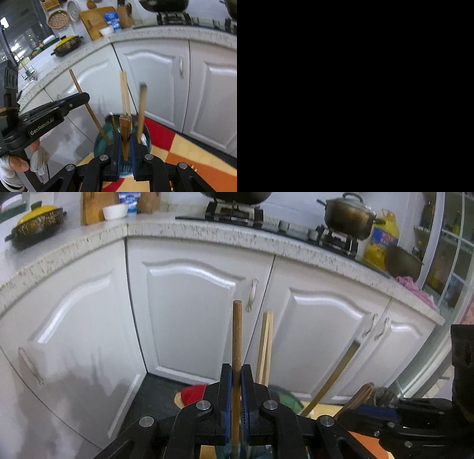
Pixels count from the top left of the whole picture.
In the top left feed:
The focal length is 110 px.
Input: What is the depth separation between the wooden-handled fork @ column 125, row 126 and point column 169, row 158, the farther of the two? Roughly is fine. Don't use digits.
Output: thirteen centimetres
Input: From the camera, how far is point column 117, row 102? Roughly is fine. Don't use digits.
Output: eighty-one centimetres
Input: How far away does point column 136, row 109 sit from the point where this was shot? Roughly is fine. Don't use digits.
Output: ninety-seven centimetres
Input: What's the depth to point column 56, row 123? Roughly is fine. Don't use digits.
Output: ten centimetres
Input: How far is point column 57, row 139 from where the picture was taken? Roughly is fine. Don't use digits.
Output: fifty-four centimetres
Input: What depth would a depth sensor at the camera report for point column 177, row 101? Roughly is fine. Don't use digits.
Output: fifty-six centimetres
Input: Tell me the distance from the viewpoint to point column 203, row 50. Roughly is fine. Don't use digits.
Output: twenty-nine centimetres
